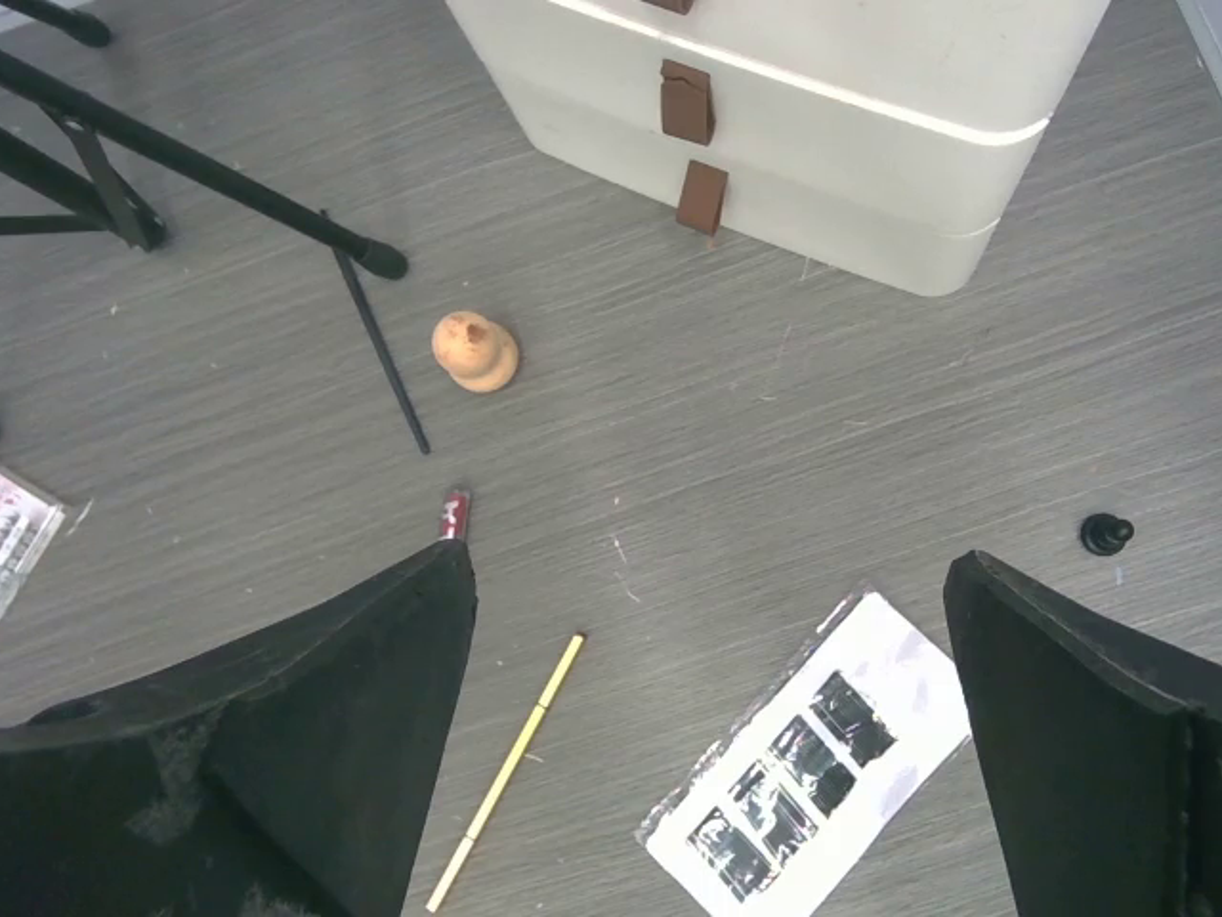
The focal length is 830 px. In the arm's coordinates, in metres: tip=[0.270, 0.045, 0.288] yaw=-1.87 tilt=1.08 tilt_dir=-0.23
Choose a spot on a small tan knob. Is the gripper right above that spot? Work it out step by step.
Small tan knob: pixel (472, 342)
Going straight down, the gripper lands at: (780, 615)
Offset right in the image ≈ -0.146 m
Offset up in the image ≈ 0.131 m
Image right, in the arm's axes = (cos(yaw), sin(yaw)) = (cos(-1.87), sin(-1.87)) = (-0.295, -0.956)
Image up, in the arm's axes = (-sin(yaw), cos(yaw)) = (0.956, -0.295)
Move = offset right × image right + offset up × image up = -0.146 × (-0.295, -0.956) + 0.131 × (0.956, -0.295) = (0.168, 0.101) m
Target = tip + move = (0.270, 0.045) + (0.168, 0.101) = (0.438, 0.146) m
Length of the move = √(0.168² + 0.101²) = 0.196 m
Lined up (within 0.02 m)? 0.196 ≥ 0.02, so no
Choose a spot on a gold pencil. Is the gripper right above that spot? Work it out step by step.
Gold pencil: pixel (562, 669)
Going straight down, the gripper lands at: (780, 615)
Offset right in the image ≈ -0.110 m
Offset up in the image ≈ -0.027 m
Image right, in the arm's axes = (cos(yaw), sin(yaw)) = (cos(-1.87), sin(-1.87)) = (-0.295, -0.956)
Image up, in the arm's axes = (-sin(yaw), cos(yaw)) = (0.956, -0.295)
Move = offset right × image right + offset up × image up = -0.110 × (-0.295, -0.956) + (-0.027) × (0.956, -0.295) = (0.007, 0.113) m
Target = tip + move = (0.270, 0.045) + (0.007, 0.113) = (0.277, 0.158) m
Length of the move = √(0.007² + 0.113²) = 0.113 m
Lined up (within 0.02 m)? 0.113 ≥ 0.02, so no
